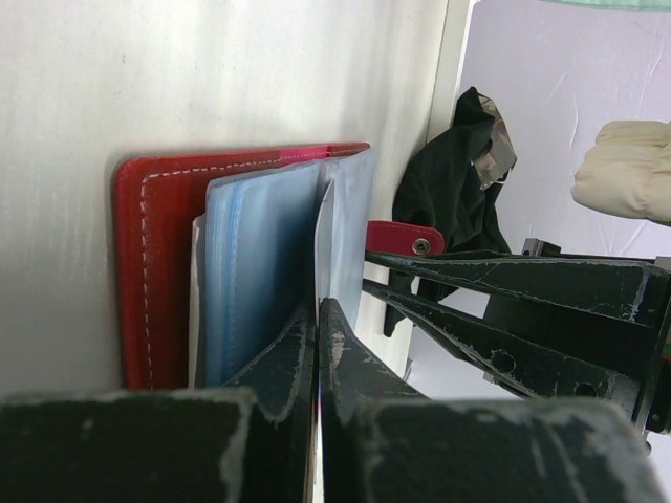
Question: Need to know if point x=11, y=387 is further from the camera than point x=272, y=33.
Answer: No.

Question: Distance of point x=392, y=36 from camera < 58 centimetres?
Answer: Yes.

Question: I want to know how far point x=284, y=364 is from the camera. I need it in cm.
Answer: By my estimate, point x=284, y=364 is 9.0 centimetres from the camera.

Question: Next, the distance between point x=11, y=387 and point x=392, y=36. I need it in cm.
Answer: The 3D distance between point x=11, y=387 and point x=392, y=36 comes to 23.4 centimetres.

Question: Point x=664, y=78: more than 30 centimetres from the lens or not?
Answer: Yes.

